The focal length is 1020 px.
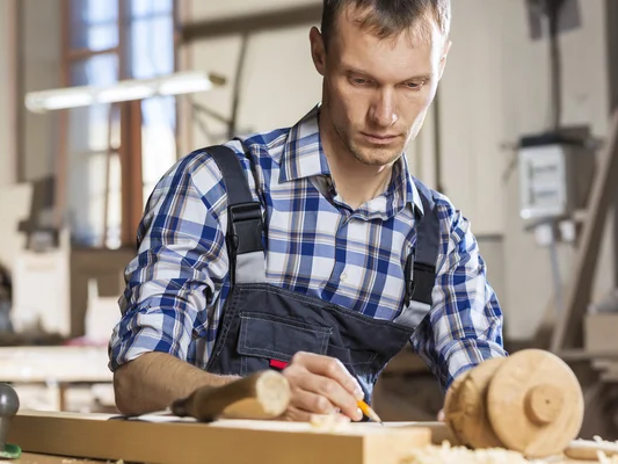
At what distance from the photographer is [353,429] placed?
110 centimetres

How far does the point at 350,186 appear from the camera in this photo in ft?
6.42

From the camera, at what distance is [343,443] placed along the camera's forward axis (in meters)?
1.02

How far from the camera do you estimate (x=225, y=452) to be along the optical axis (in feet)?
3.65

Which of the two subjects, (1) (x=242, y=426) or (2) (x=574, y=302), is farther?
(2) (x=574, y=302)

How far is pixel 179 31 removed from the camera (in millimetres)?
8215

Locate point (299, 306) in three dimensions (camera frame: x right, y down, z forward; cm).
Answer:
(-2, 14, 188)

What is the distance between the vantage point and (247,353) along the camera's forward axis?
1.84 metres

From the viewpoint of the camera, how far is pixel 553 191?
6.25 meters

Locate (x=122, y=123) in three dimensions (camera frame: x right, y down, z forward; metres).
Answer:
(-1.53, -0.89, 8.35)

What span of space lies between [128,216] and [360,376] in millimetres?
6531

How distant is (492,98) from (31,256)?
393 cm

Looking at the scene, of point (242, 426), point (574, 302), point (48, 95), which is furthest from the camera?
point (48, 95)

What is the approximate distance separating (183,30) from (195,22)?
12 cm

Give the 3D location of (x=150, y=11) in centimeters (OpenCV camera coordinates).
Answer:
(-130, -180, 834)

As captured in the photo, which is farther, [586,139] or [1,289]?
[1,289]

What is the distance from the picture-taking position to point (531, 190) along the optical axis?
6362 mm

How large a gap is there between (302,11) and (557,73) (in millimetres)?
2224

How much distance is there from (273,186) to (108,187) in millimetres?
6700

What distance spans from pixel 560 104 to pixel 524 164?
1.44 ft

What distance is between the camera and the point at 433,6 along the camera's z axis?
6.01 feet

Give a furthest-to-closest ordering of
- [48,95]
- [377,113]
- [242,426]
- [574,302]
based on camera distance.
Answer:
[48,95]
[574,302]
[377,113]
[242,426]
